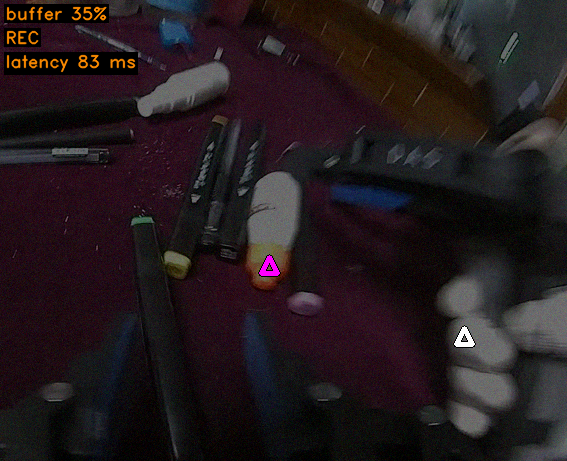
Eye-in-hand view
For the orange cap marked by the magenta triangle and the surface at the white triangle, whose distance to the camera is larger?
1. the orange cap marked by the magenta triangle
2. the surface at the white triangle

1.

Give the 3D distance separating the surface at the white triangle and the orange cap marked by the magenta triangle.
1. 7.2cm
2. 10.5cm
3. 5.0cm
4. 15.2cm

2.

